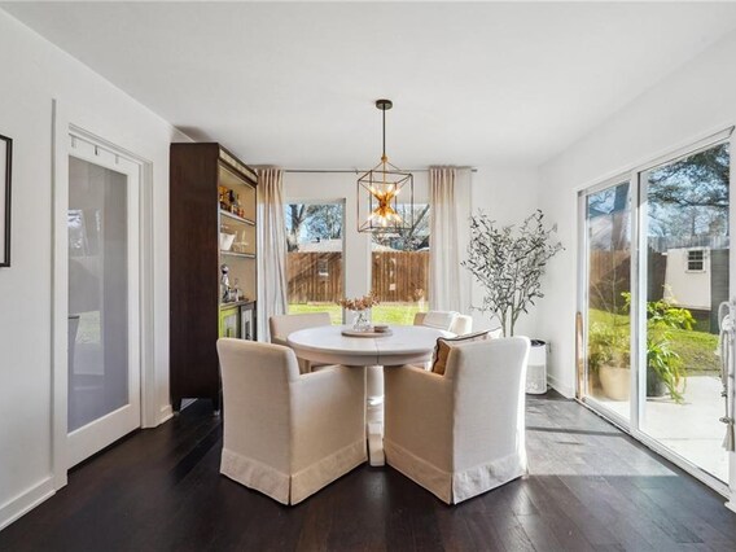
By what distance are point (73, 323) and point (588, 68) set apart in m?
3.51

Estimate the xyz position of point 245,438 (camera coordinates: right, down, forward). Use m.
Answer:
(-0.67, 0.89, 2.26)

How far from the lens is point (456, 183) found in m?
4.58

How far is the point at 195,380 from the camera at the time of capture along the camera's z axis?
3.40m

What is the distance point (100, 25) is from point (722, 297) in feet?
11.7

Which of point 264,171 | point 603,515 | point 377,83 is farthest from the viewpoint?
point 264,171

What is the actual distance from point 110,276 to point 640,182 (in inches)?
151

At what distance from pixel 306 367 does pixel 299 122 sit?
1967mm

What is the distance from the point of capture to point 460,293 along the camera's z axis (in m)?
4.56

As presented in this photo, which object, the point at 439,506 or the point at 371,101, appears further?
the point at 371,101

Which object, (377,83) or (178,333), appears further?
(178,333)

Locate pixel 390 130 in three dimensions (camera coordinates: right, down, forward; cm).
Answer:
(20, -124, 346)

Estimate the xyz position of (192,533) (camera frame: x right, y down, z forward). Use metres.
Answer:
(-0.80, 1.17, 1.89)

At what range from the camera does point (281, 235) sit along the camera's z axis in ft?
15.1

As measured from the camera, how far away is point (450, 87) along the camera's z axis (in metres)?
2.65

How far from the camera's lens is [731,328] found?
2041 mm

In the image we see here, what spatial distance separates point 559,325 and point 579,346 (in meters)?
0.37

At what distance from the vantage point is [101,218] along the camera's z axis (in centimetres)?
283

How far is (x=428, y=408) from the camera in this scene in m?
2.16

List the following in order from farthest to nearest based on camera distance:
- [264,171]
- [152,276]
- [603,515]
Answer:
[264,171] > [152,276] > [603,515]

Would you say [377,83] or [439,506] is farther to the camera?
[377,83]

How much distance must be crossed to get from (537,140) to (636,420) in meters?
2.46

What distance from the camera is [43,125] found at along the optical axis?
7.23ft
